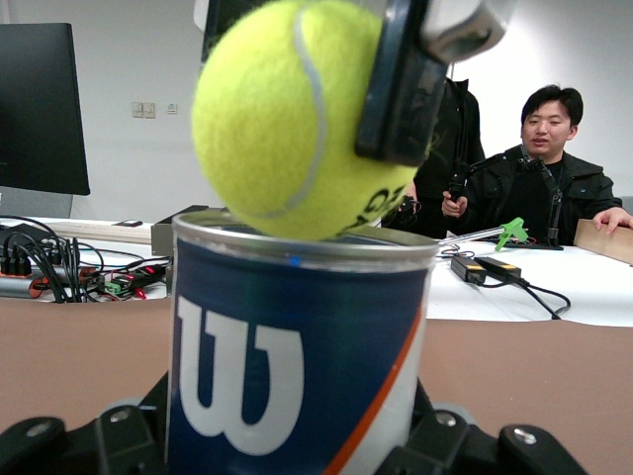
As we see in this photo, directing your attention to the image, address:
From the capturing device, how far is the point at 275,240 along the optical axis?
0.080m

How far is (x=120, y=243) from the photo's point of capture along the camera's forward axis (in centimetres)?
95.2

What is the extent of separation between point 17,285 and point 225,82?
67.5cm

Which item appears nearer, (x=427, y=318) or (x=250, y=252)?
(x=250, y=252)

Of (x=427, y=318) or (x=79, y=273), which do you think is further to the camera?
(x=79, y=273)

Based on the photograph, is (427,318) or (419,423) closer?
(419,423)

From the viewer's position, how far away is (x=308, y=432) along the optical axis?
0.085 meters

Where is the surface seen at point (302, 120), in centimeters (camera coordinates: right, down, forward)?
(-0.3, -2.4, 7.6)

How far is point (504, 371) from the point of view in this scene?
1.461 feet

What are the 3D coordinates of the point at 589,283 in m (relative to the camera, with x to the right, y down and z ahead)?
(0.603, 0.093, 0.846)

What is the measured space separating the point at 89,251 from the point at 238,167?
919 mm

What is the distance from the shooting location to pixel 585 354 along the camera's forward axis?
1.626 feet

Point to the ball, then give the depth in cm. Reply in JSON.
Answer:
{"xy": [297, 120], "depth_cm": 7.6}

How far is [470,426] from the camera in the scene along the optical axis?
0.108m

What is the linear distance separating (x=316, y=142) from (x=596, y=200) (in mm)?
1577

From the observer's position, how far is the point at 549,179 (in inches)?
49.65

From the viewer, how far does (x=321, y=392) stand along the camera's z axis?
3.34 inches

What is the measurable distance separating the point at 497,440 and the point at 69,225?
122.2 centimetres
